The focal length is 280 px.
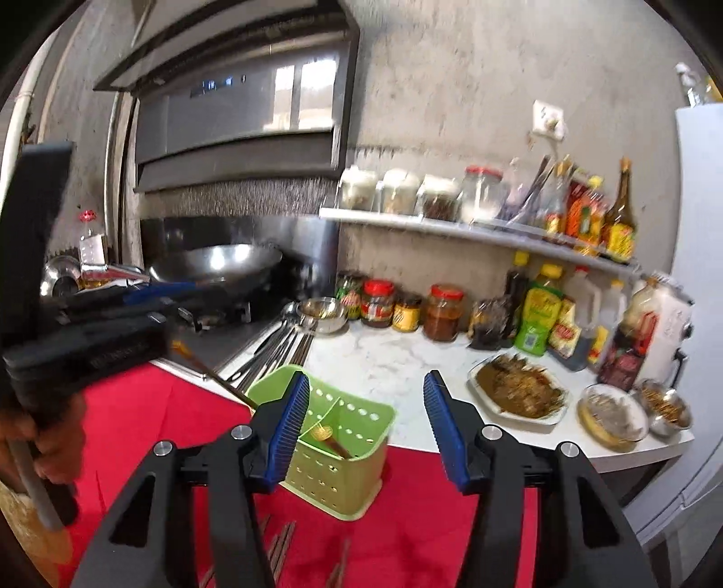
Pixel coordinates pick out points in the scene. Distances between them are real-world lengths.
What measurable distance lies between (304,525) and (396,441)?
19.0 cm

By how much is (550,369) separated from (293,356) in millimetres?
620

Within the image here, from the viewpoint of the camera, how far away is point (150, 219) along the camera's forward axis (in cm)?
86.0

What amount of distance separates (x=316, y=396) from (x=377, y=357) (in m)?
0.299

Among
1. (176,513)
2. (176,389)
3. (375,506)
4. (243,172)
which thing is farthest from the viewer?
(243,172)

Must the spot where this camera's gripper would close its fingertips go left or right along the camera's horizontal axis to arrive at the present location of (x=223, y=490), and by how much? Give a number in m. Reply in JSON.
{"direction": "left", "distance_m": 0.036}

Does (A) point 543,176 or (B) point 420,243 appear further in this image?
(B) point 420,243

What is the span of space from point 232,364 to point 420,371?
1.272 ft

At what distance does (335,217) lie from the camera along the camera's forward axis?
57.4cm

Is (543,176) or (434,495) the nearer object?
(434,495)

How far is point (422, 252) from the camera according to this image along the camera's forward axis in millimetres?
691

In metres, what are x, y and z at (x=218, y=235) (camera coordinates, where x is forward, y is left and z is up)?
(0.811, 0.487, 0.245)

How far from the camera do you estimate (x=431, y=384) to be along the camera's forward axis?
110 mm

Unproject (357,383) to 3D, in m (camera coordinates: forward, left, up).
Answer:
(0.513, 0.013, -0.139)

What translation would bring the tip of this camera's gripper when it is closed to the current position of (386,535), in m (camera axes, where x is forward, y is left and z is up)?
(0.109, -0.023, -0.219)

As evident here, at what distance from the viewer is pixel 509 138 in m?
0.525

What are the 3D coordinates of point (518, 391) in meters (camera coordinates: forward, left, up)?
(0.455, -0.292, -0.156)

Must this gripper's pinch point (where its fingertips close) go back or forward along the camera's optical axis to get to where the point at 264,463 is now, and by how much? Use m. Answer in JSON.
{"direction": "back", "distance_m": 0.063}

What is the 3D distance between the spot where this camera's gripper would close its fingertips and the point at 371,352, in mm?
492

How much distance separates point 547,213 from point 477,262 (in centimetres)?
22.5

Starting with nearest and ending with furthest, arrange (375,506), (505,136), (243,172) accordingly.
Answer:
(375,506), (505,136), (243,172)

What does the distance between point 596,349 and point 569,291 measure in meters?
0.178

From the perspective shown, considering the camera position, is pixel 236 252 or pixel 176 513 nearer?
pixel 176 513

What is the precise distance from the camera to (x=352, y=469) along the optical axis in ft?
0.703

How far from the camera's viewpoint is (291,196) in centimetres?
71.5

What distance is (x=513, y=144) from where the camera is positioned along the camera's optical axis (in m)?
0.529

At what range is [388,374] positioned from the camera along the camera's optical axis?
544 millimetres
